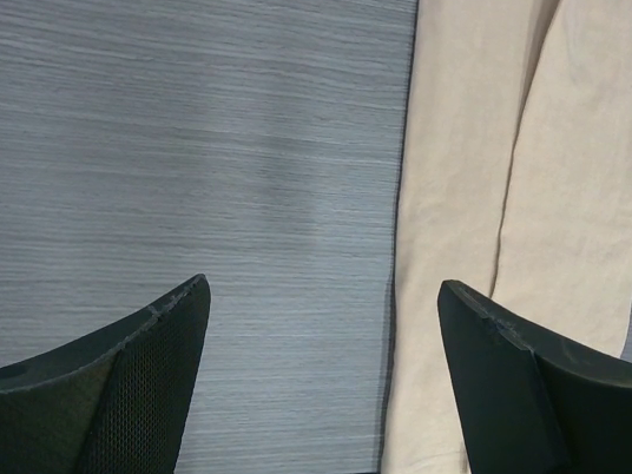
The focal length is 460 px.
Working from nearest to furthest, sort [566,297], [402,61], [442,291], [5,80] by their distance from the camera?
1. [442,291]
2. [5,80]
3. [402,61]
4. [566,297]

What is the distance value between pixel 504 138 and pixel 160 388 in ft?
0.93

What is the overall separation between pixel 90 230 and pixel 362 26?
0.20m

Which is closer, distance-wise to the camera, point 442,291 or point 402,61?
point 442,291

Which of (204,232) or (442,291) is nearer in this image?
(442,291)

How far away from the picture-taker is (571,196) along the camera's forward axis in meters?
0.33

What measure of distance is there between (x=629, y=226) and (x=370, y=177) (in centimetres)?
21.3

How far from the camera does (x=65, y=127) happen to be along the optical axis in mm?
264

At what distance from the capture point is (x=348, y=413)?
32.6 centimetres

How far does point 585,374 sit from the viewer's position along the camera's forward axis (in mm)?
71

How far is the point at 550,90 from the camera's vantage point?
0.31 metres

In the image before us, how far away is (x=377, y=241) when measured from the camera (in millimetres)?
309

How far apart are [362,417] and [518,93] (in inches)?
9.90

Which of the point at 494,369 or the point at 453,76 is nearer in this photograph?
the point at 494,369

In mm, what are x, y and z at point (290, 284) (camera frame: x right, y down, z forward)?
(-16, 31, 303)

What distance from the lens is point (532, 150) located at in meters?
0.32

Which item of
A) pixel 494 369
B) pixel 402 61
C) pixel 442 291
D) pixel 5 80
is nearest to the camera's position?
pixel 494 369

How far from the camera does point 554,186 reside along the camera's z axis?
12.77 inches

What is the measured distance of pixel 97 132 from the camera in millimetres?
267

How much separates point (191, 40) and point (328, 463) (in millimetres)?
293

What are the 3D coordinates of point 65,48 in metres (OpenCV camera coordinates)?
(-0.138, -0.104, 0.258)

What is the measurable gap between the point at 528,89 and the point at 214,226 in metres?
0.23

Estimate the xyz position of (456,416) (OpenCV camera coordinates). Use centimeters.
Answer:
(10.5, 13.4, 34.2)
